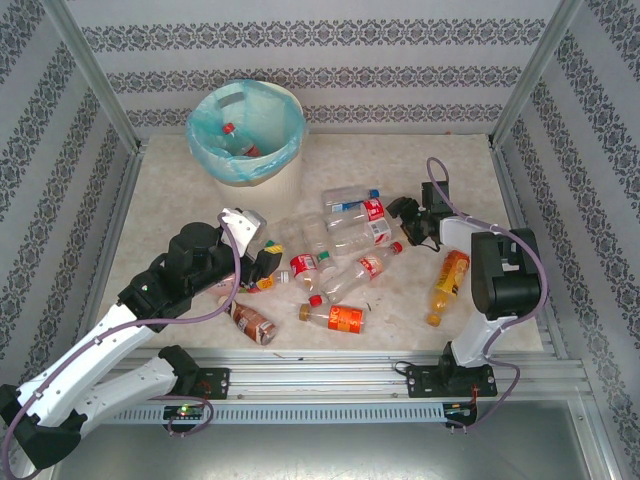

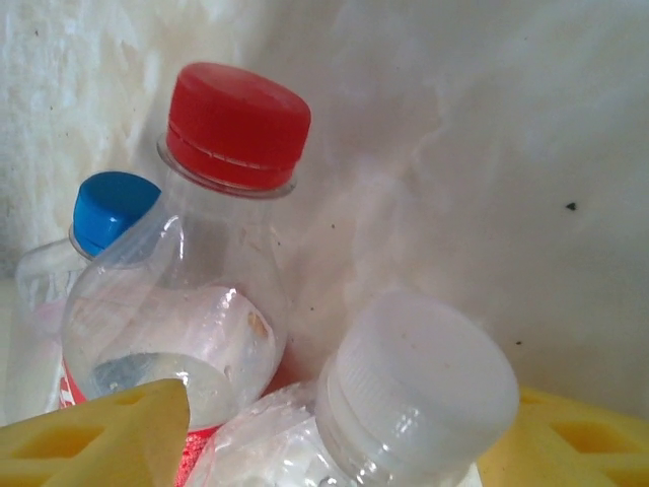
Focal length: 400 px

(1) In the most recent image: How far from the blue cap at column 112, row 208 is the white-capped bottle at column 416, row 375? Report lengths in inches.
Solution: 4.4 in
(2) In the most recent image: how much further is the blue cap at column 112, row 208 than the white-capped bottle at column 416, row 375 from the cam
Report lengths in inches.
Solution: 2.2 in
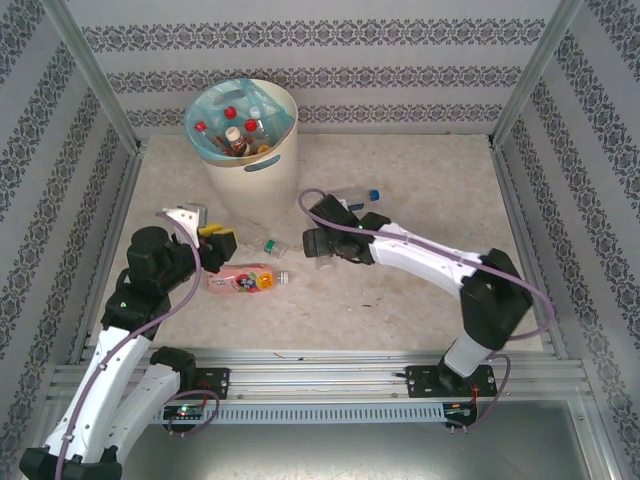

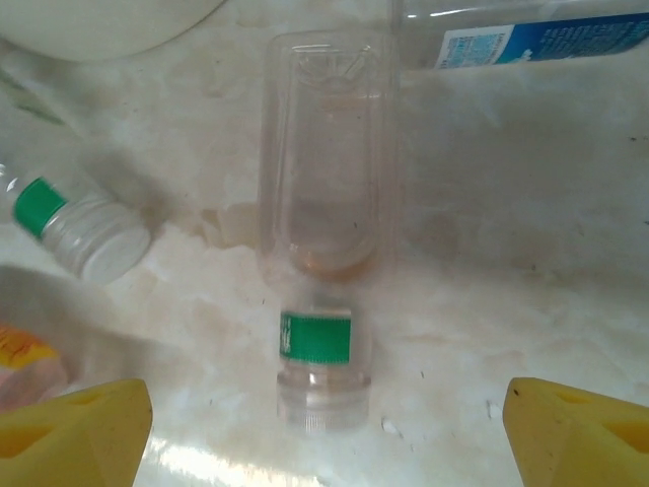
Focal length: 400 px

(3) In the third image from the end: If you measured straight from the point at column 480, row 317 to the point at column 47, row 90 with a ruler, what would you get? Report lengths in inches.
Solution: 10.6 in
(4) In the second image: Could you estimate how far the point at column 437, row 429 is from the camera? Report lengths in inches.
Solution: 2.9 in
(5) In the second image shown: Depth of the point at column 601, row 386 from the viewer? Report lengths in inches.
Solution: 3.3 in
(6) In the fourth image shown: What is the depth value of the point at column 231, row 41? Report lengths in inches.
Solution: 8.9 in
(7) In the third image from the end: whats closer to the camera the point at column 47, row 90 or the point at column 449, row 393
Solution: the point at column 449, row 393
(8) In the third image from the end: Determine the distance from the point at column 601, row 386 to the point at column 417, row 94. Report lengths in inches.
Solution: 3.0 in
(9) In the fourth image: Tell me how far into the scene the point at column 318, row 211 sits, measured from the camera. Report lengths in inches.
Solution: 8.3 in
